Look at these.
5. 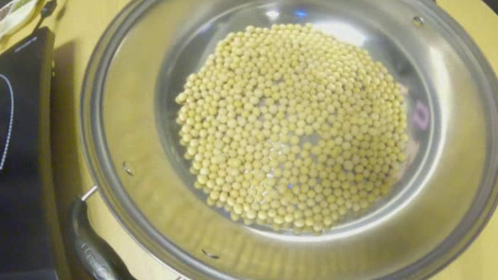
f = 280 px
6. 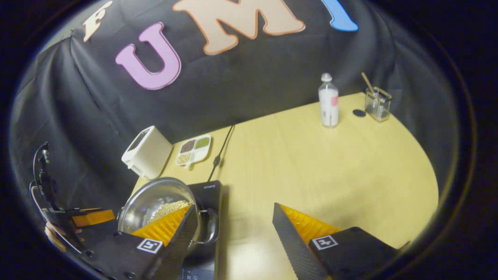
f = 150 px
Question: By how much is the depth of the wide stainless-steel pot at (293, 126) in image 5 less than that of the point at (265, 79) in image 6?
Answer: 29.3 centimeters

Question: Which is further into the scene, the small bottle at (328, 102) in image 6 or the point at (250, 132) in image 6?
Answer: the point at (250, 132) in image 6

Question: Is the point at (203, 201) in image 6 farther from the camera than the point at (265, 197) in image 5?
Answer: yes

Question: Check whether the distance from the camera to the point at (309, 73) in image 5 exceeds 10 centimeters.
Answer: yes

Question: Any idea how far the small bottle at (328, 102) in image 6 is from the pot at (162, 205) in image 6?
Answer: approx. 57.3 centimeters

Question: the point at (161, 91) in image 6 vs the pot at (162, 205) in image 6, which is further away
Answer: the point at (161, 91) in image 6

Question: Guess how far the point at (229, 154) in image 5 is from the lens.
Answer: approx. 21.1 centimeters

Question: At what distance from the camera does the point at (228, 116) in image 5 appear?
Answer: approx. 22.2 centimeters

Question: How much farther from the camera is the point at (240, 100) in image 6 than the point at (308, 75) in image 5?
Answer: 34.0 centimeters

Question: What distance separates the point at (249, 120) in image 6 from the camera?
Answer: approx. 64.2 centimeters

